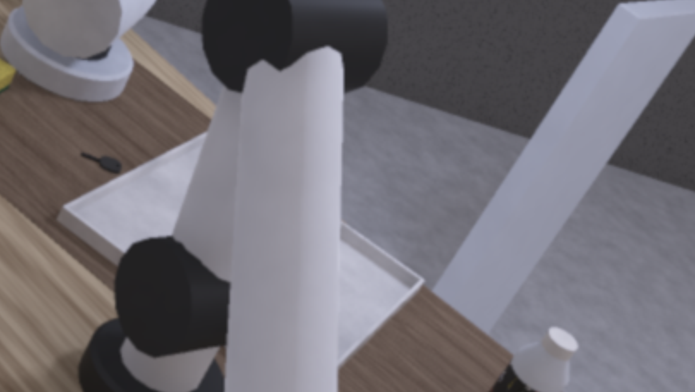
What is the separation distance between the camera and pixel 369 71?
0.993 m

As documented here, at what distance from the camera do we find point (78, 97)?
4.707 feet

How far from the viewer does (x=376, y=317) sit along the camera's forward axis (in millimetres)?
1370

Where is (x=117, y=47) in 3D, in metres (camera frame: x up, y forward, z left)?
(0.164, 1.505, 0.253)

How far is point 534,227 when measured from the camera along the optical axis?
2.967m

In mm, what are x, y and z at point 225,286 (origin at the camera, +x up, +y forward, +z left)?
(-67, 1023, 91)

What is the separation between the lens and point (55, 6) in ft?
4.579

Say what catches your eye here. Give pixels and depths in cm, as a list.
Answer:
- bottle [529, 387]: 127.0 cm

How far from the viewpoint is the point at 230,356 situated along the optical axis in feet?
2.793

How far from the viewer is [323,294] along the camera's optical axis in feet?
2.828

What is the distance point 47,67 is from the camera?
141.2 cm
